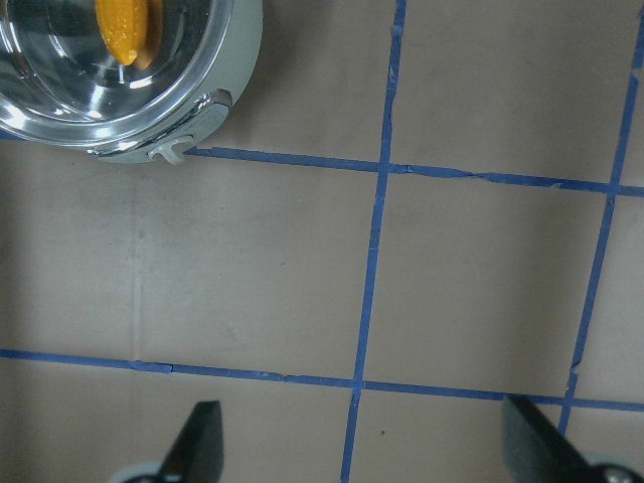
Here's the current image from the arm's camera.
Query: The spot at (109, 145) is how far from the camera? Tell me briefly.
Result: The spot at (109, 145) sits 0.350 m from the camera.
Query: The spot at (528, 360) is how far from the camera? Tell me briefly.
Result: The spot at (528, 360) sits 0.511 m from the camera.
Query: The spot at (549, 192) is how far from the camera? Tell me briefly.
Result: The spot at (549, 192) sits 0.476 m from the camera.
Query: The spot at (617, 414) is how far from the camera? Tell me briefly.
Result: The spot at (617, 414) sits 0.523 m from the camera.
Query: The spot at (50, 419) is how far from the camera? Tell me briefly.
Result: The spot at (50, 419) sits 0.525 m from the camera.
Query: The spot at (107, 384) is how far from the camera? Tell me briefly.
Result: The spot at (107, 384) sits 0.517 m from the camera.
